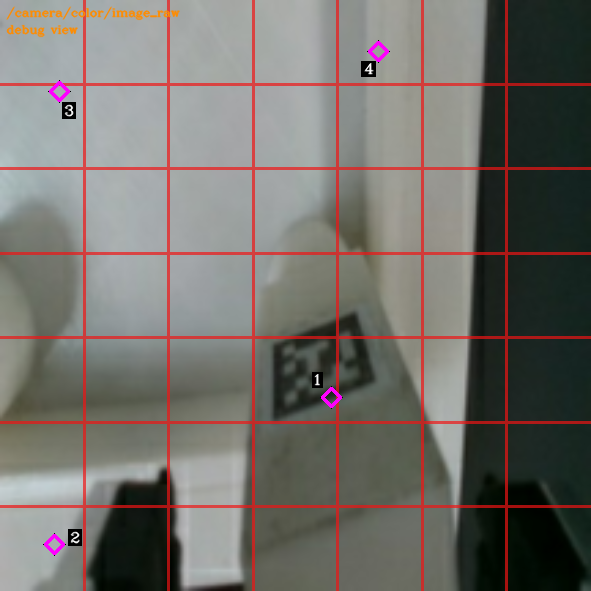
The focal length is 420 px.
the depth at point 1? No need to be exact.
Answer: 3 in
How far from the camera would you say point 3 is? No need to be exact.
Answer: 5 in
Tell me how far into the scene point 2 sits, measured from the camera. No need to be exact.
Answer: 6 in
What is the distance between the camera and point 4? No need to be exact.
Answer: 5 in
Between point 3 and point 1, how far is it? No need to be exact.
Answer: 4 in
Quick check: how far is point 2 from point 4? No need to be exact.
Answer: 5 in
